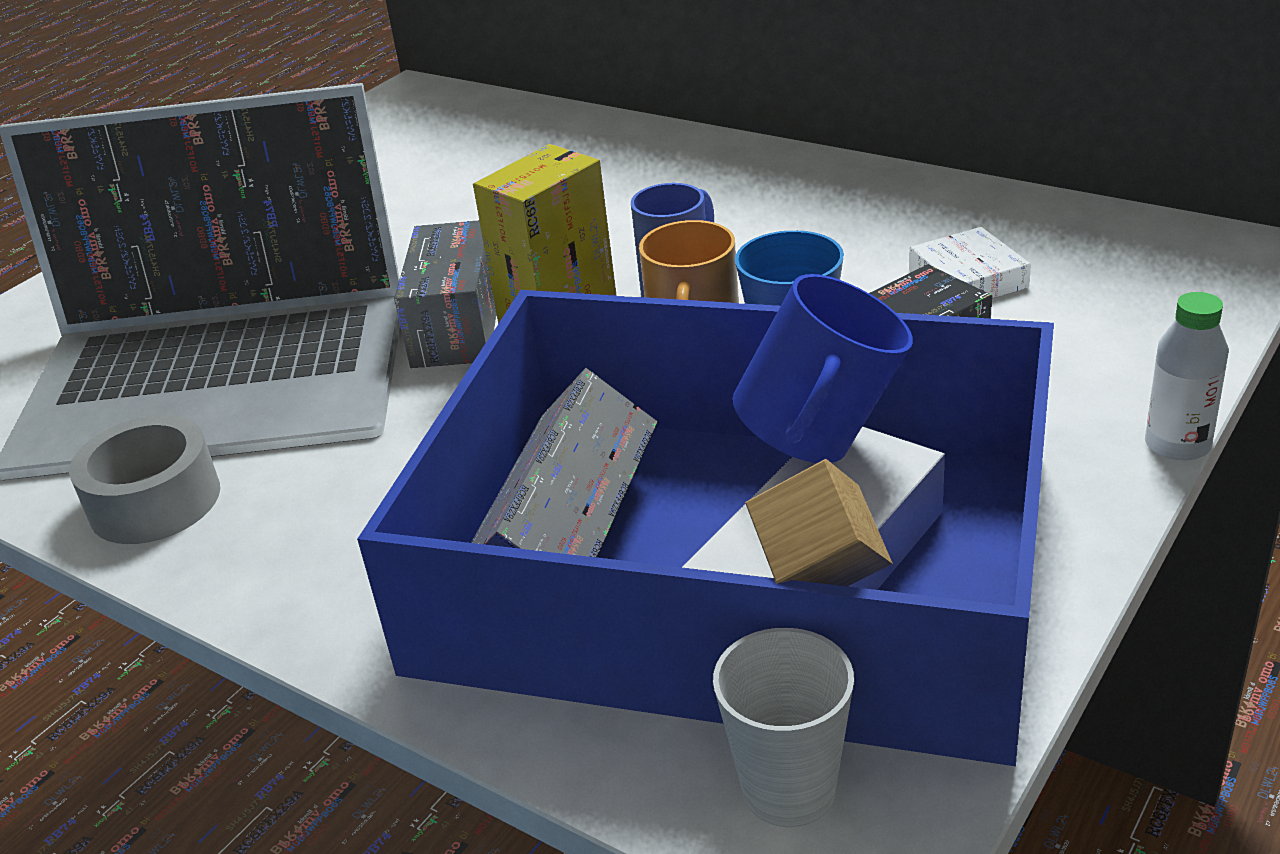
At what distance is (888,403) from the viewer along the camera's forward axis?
41.33 inches

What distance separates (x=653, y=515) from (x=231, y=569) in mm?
315

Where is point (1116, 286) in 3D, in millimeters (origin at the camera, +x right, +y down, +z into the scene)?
(420, -124, 1235)

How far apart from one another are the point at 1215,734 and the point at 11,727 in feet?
5.393

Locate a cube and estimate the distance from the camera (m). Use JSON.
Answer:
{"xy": [818, 529], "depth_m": 0.789}

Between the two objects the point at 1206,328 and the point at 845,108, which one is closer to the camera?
the point at 1206,328

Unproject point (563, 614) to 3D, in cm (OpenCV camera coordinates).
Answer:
(-4.6, 11.4, 85.1)

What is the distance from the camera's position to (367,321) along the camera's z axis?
1.289 m

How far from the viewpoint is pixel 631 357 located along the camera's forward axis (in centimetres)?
109.0

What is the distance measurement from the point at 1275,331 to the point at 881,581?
0.455 meters

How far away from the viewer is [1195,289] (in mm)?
1219

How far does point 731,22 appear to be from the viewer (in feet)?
4.942

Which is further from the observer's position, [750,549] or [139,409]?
[139,409]

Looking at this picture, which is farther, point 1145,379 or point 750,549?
point 1145,379

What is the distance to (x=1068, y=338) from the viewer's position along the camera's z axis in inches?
46.32

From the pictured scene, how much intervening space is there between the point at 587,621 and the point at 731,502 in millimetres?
224

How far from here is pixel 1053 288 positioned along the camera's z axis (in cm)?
124.2

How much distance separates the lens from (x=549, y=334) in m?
1.099
